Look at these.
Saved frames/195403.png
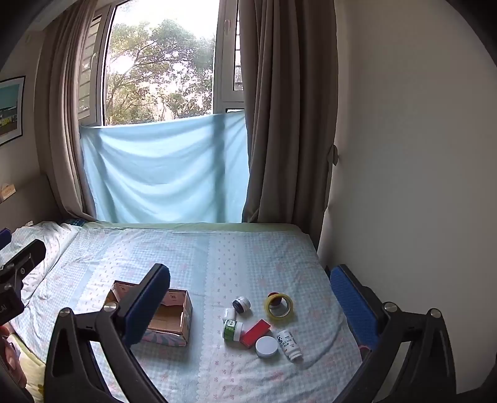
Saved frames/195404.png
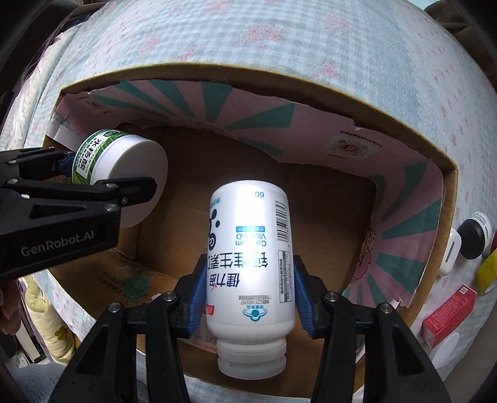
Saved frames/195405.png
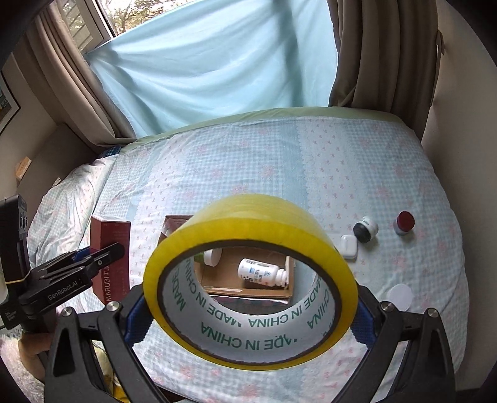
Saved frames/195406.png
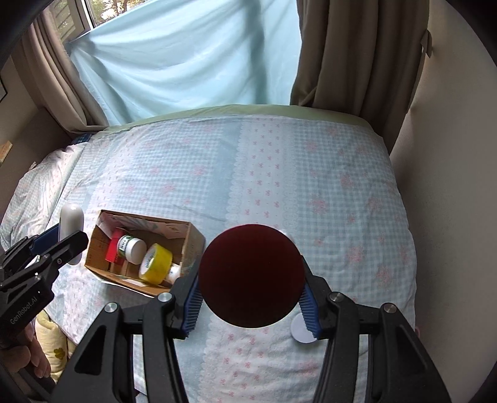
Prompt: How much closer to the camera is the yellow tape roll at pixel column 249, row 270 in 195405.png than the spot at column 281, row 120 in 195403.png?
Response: 45.4 cm

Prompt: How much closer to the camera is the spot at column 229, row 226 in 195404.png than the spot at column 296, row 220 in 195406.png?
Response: 36.5 cm

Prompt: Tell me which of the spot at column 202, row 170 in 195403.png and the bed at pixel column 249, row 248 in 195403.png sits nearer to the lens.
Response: The bed at pixel column 249, row 248 in 195403.png

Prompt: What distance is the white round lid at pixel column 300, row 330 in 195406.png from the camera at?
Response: 31.2 cm

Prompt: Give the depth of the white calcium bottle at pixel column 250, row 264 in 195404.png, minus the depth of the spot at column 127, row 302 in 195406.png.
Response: -31.7 cm

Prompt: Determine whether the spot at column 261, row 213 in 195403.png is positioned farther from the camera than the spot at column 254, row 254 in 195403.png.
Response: Yep

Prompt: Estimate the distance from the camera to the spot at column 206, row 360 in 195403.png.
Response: 45.3 cm

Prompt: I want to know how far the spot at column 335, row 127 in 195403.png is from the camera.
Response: 85.9 cm

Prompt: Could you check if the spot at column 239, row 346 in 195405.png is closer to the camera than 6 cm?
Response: Nope

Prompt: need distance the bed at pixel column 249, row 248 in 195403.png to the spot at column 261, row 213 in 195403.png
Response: 26.1 cm

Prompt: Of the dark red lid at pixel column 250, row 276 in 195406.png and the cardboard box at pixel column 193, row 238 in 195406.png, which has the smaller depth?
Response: The dark red lid

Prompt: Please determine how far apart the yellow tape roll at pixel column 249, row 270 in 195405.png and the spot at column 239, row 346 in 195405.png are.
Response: 30.9 cm

